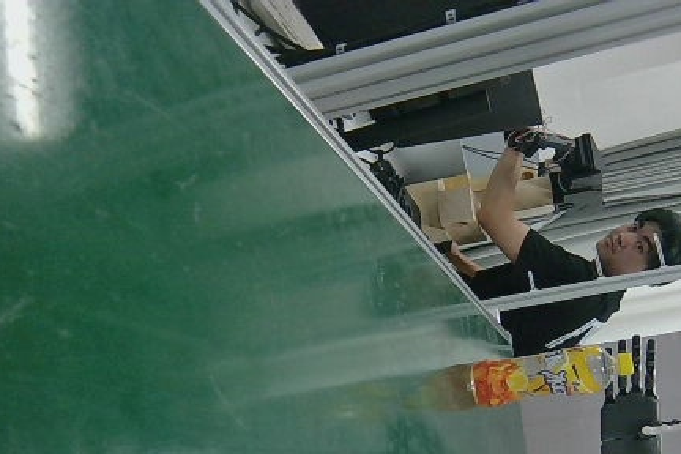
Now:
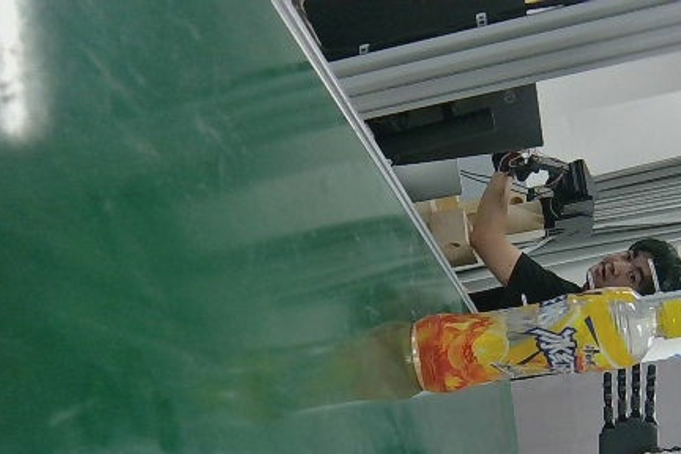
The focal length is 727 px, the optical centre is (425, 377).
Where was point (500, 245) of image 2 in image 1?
[508, 221]
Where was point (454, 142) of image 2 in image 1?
[451, 124]
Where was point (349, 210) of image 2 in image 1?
[312, 210]
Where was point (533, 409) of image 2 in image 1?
hidden
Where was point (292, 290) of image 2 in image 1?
[244, 292]
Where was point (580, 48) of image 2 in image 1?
[547, 39]
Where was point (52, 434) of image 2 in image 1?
out of view
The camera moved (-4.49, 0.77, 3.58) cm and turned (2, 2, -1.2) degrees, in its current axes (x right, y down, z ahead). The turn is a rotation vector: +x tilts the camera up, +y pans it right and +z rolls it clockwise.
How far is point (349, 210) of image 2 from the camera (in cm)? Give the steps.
Same point in image 1: (312, 210)
Lens distortion: small
Without the rotation = (312, 210) rotated by (-2, -2, 1.2) degrees = (290, 233)
Disparity in x = 290 - 349 = -59 px
Pixels from centre = 290 - 425 = -135 px
Depth = (focal length * move right - pixels from centre * move ahead) / disparity = (727 * (-4.49) - (-135) * 3.58) / (-59) = (-3264.23 - (-483.3)) / (-59) = -2780.93 / (-59) = 47.1 cm
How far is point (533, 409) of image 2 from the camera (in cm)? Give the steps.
Same point in image 1: hidden, so can't triangulate
Depth by eye ~ 176.6 cm
